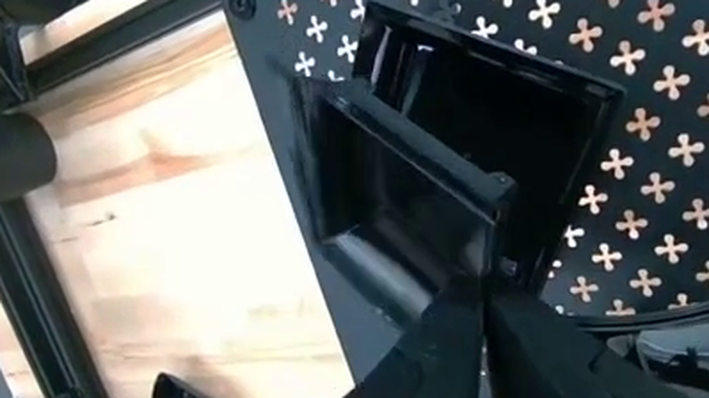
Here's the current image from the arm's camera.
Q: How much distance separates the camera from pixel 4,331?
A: That's 26.6 in.
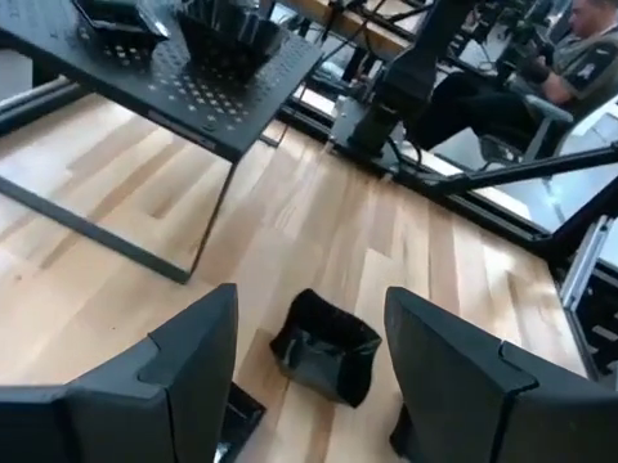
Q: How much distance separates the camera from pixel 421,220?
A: That's 25.5 in.
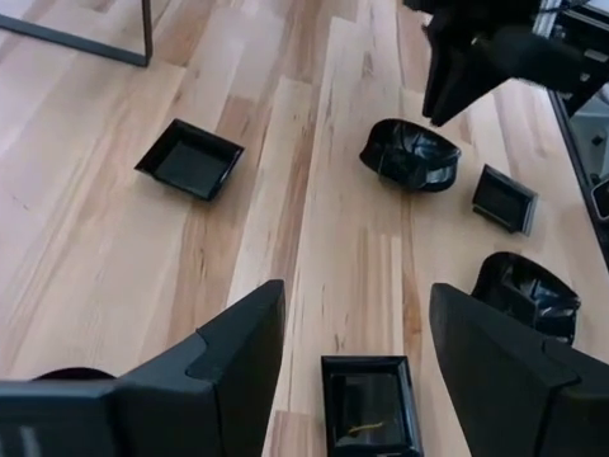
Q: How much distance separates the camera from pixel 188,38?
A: That's 16.7 in.
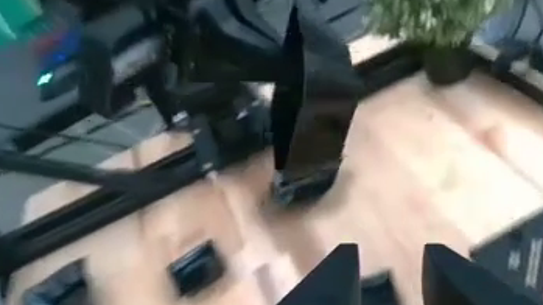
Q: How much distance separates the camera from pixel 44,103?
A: That's 40.7 in.
